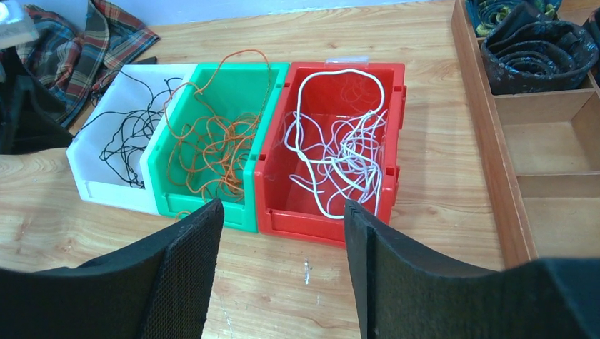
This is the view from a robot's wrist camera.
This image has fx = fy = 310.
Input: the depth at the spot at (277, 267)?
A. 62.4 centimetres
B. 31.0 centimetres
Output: B
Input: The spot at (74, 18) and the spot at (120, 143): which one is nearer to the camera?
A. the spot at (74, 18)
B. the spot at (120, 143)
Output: B
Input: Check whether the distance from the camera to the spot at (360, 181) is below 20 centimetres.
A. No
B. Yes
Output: A
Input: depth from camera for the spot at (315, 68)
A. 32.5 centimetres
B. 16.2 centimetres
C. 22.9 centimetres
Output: A
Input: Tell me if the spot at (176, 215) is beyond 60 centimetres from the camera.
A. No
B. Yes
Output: A
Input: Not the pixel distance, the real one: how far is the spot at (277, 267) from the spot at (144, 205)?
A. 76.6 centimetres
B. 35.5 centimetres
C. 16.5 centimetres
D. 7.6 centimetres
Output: C
